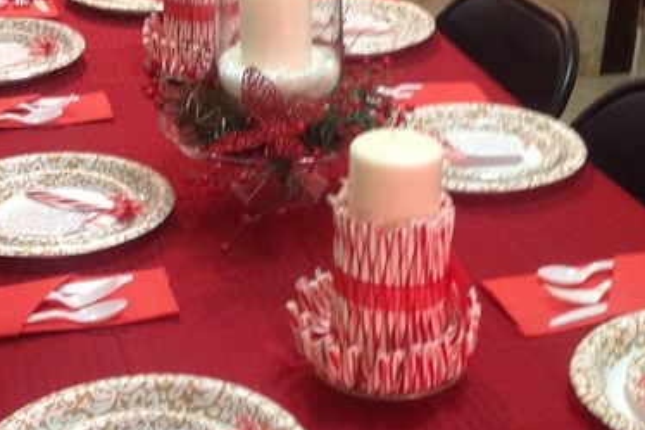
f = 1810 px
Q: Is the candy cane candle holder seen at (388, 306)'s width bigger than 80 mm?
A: yes
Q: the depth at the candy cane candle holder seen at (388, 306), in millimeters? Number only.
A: 1445
